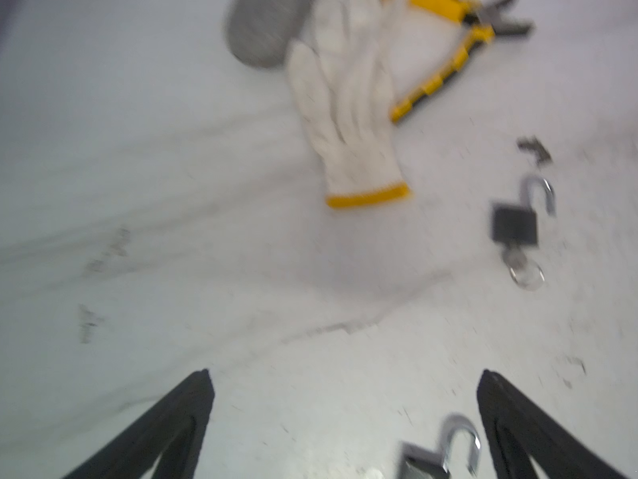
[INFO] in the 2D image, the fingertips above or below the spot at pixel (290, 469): above
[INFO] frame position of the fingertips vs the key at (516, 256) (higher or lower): lower
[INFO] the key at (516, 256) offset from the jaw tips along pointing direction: 12.5 centimetres
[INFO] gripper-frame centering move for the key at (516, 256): right 14.0 centimetres, down 2.4 centimetres
